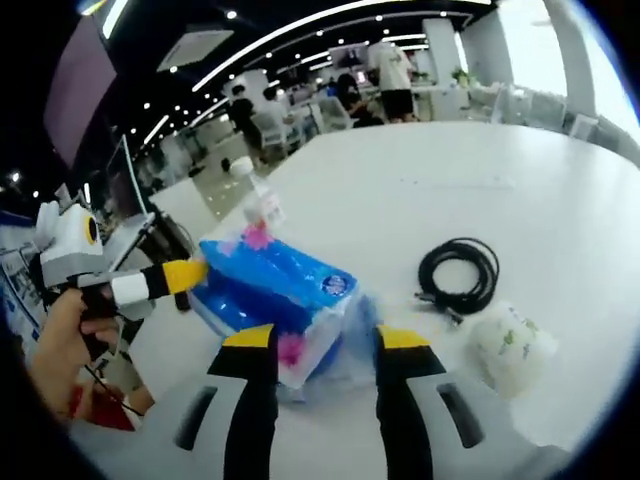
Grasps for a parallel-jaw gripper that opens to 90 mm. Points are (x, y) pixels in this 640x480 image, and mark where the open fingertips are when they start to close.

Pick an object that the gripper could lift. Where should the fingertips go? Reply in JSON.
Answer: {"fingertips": [[462, 278], [507, 278]]}

